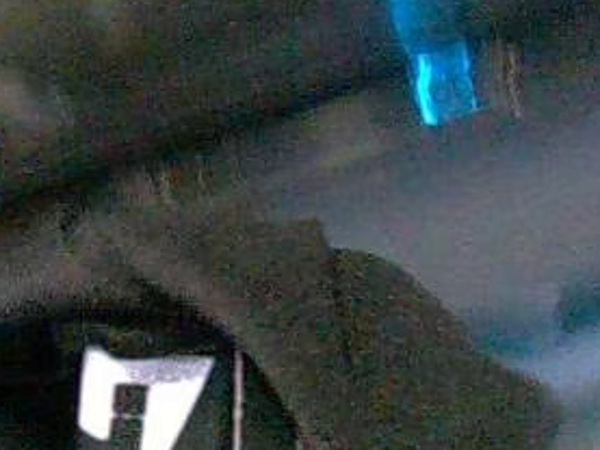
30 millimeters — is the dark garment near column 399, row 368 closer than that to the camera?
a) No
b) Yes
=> a
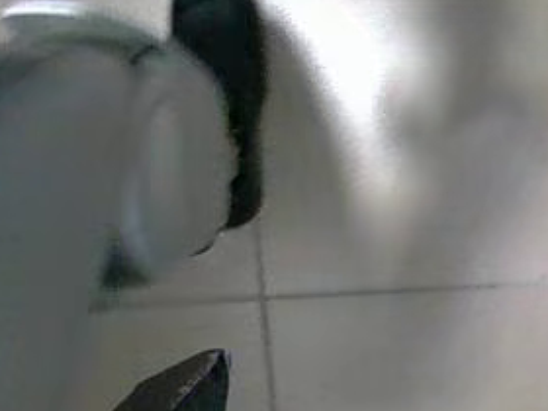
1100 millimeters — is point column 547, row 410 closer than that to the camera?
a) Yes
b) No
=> a
